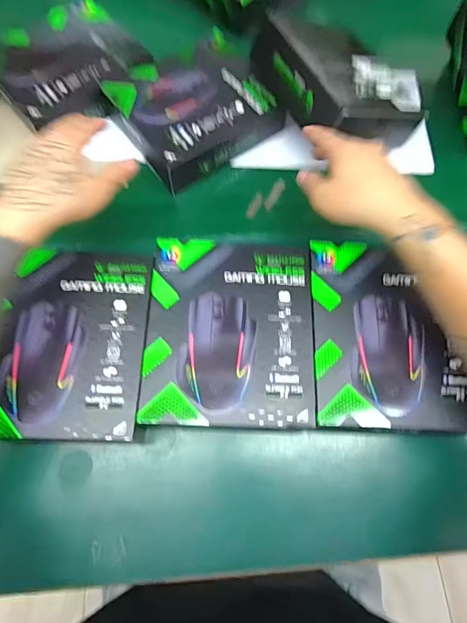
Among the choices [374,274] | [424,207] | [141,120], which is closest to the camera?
[424,207]

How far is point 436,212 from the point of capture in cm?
31.1

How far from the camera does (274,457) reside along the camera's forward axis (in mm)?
378

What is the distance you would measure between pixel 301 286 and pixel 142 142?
0.27m

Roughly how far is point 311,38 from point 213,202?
22.6 cm

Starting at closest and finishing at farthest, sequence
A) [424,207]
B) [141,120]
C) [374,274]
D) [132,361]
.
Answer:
[424,207]
[132,361]
[374,274]
[141,120]

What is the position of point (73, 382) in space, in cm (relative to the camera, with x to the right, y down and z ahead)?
(-14.2, 6.4, 34.3)

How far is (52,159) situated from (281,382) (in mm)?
272

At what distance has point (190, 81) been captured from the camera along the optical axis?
49.1cm

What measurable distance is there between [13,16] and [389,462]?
94.8cm

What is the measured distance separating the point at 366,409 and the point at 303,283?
0.13 meters

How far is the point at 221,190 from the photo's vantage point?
1.596 feet

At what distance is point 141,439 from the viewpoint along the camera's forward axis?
14.87 inches

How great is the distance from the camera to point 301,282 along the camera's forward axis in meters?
0.38

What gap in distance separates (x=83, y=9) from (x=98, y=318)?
0.47m

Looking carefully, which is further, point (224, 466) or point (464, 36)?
point (464, 36)

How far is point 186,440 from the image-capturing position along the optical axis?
379mm

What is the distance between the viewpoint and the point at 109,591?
13.92 inches

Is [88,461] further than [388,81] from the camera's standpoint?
No

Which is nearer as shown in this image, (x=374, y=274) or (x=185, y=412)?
(x=185, y=412)

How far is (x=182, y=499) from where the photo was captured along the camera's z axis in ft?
1.20

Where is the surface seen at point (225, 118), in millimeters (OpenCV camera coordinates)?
(-10, -236, 471)

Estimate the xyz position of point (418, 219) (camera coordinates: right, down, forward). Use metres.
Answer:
(0.146, -0.073, 0.305)
